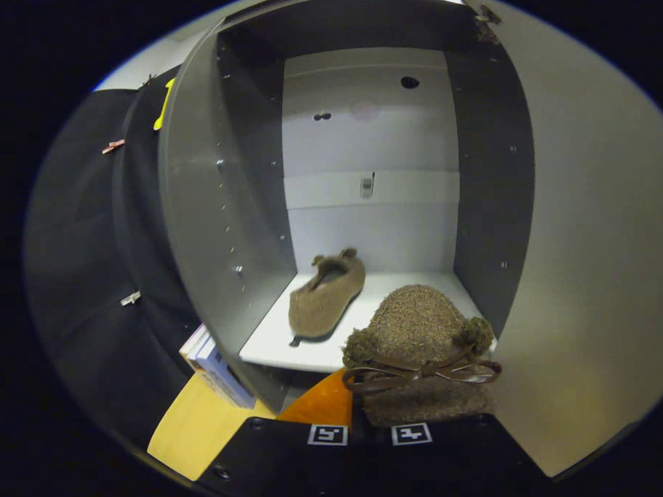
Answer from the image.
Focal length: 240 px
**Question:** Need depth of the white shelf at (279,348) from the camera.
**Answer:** Roughly 29 centimeters.

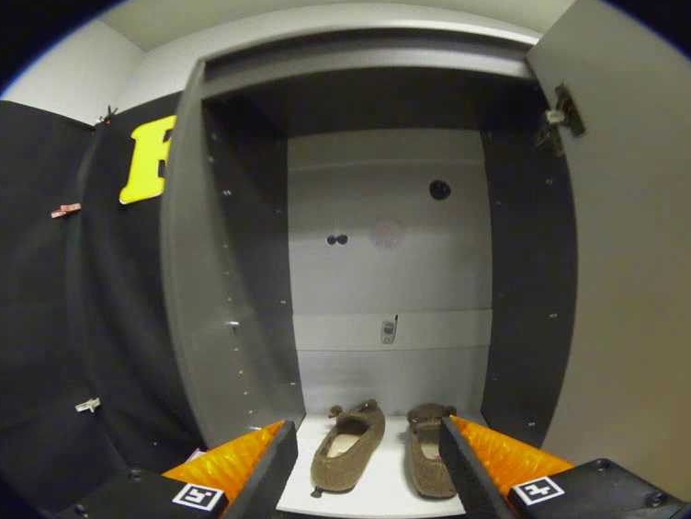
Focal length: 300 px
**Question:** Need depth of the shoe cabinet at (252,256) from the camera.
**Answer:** Roughly 39 centimeters.

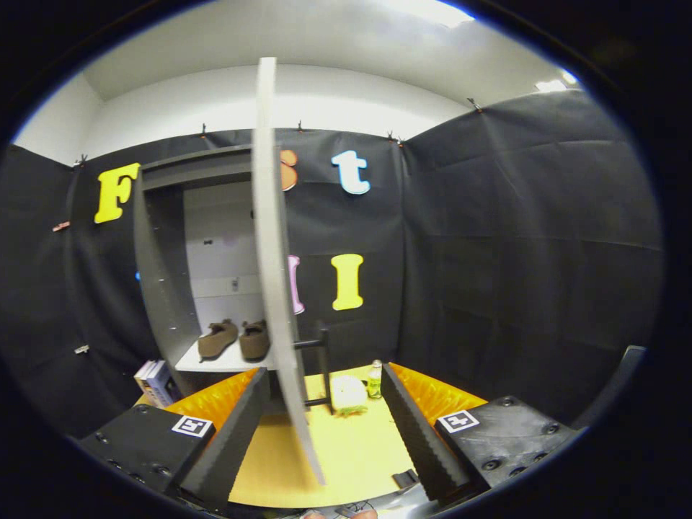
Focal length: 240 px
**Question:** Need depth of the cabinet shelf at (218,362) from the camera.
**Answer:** Roughly 54 centimeters.

